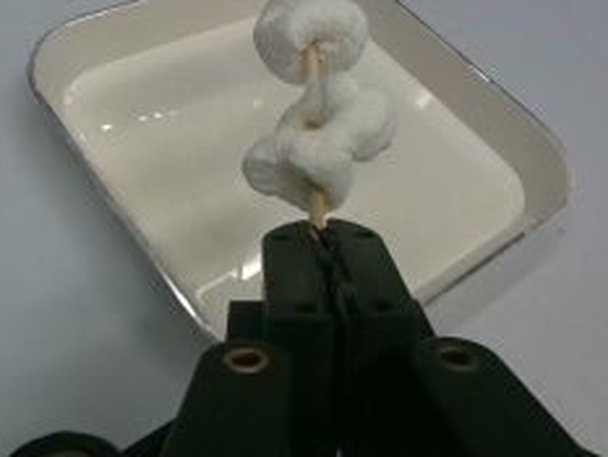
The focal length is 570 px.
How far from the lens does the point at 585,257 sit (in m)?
0.211

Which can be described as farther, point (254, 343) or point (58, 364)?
point (58, 364)

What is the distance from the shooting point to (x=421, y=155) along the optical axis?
0.220 m

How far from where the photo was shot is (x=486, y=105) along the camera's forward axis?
225mm

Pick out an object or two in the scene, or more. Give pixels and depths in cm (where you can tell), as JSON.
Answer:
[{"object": "shallow white tray", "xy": [103, 56], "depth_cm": 20.7}, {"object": "marshmallow skewer", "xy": [311, 105]}, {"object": "thin wooden skewer", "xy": [314, 210]}]

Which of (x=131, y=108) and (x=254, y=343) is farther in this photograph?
(x=131, y=108)

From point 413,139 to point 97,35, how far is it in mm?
124

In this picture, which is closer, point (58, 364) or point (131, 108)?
point (58, 364)

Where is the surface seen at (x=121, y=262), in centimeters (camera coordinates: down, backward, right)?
(1.0, -16.9, -5.6)

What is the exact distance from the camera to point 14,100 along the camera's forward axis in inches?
7.71

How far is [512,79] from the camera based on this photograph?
0.262 m

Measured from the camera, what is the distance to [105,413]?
0.143 meters

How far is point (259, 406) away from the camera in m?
0.063

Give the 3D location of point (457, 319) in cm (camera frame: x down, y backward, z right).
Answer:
(2.9, -18.3, 4.9)

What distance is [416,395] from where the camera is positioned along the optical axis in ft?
0.233

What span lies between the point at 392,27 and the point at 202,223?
125 millimetres

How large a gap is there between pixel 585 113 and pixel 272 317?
0.755 ft

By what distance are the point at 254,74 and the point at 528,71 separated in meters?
0.129
